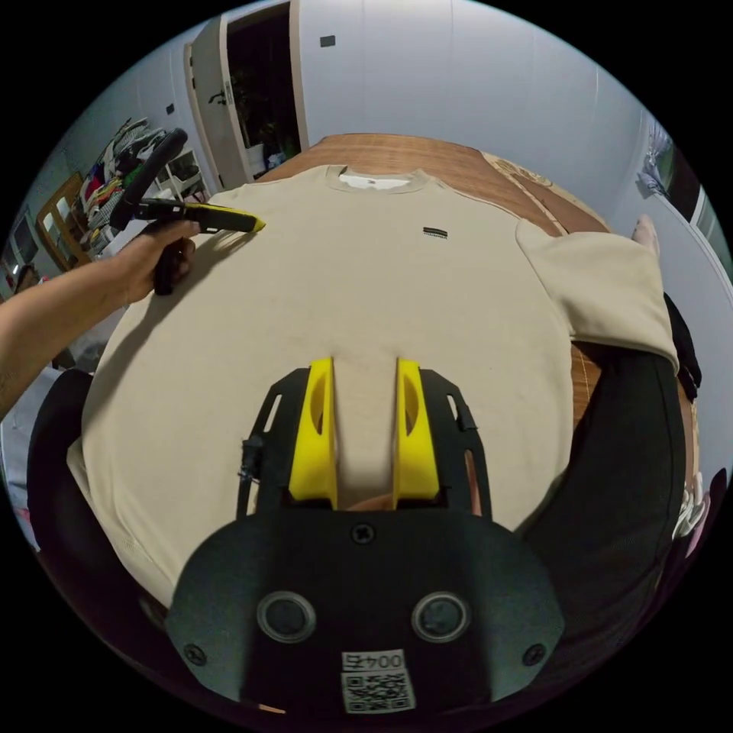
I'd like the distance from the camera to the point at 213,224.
Maybe 21.5cm.
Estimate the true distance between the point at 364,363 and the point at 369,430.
approx 5.7cm
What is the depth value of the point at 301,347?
Roughly 18.9cm from the viewpoint.
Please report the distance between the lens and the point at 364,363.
18.2cm.
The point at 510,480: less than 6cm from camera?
No
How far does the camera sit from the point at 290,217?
Close to 29.1cm.
